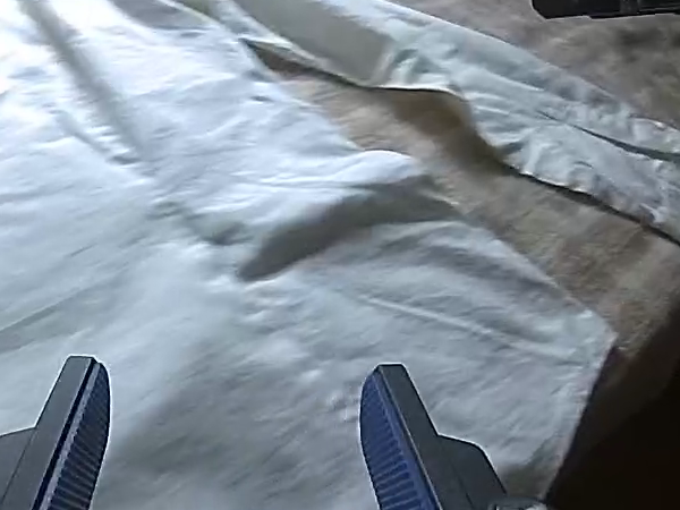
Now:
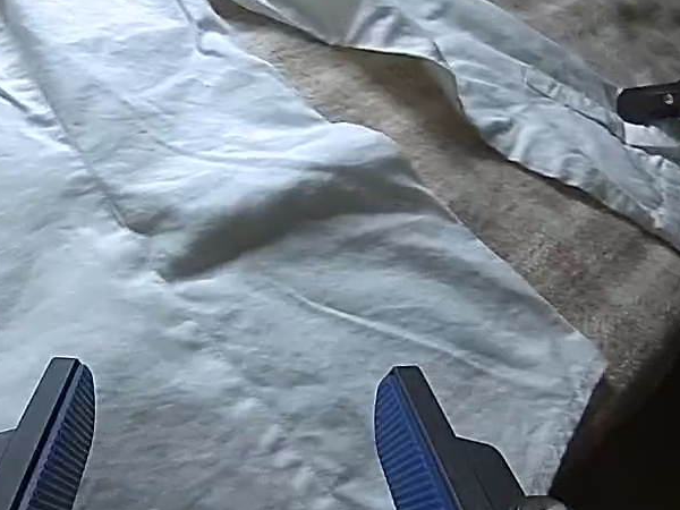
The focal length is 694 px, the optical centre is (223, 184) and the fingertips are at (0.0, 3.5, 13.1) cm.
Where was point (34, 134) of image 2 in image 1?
[118, 170]
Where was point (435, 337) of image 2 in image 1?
[466, 318]
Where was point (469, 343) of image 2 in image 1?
[495, 323]
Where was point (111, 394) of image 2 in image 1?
[203, 369]
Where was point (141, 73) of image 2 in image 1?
[203, 117]
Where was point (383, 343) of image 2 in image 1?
[423, 325]
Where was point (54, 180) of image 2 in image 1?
[140, 206]
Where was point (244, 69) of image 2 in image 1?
[289, 111]
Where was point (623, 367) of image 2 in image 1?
[633, 339]
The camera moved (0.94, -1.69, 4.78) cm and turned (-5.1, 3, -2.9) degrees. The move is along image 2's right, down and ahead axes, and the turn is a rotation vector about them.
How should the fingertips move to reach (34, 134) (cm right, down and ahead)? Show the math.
In image 1: (118, 170)
Lens distortion: too large to triangulate
Depth ≈ 24.5 cm
Right of the camera ≈ -6.9 cm
Down from the camera ≈ -1.8 cm
From the fingertips = (right, down, depth) − fingertips = (-6.9, -1.8, 24.5) − (0.0, 3.5, 13.1) = (-6.9, -5.3, 11.4) cm
Would closing now pinch that exact spot? no
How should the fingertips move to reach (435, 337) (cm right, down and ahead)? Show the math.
In image 1: (466, 318)
Lens distortion: large, but it mostly cancels out here
Without the rotation = (466, 318) rotated by (5.1, -3, 2.9) degrees = (418, 264)
Shift in y = 264 − 337 = -73 px
Pixels from centre = 264 − 184 = 80 px
Depth = (focal length × move down − pixels from centre × move ahead) / shift = (694 × (-1.69) − 80 × 4.78) / (-73) = (-1172.86 − 382.4) / (-73) = -1555.26 / (-73) = 21.3 cm
Right of the camera ≈ 6.8 cm
Down from the camera ≈ 4.9 cm
From the fingertips = (right, down, depth) − fingertips = (6.8, 4.9, 21.3) − (0.0, 3.5, 13.1) = (6.8, 1.4, 8.2) cm
Would closing now pinch that exact spot? no
